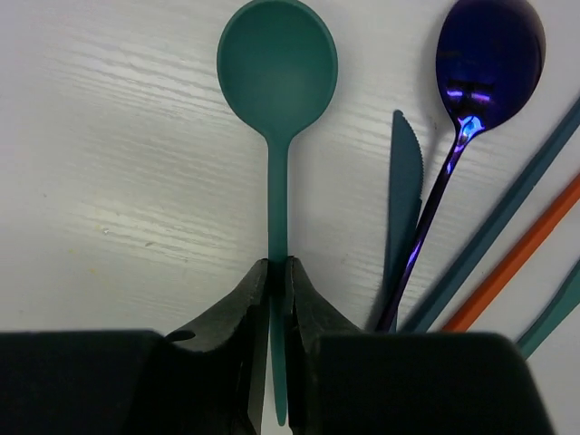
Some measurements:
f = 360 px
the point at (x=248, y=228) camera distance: 15.6 cm
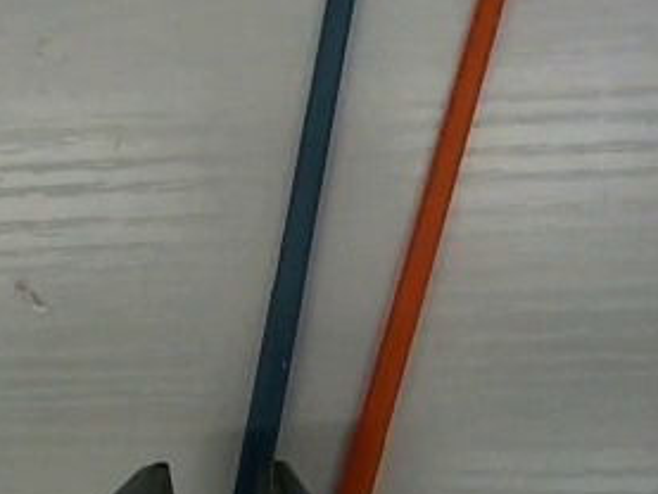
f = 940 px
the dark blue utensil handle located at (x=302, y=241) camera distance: 16.3 cm
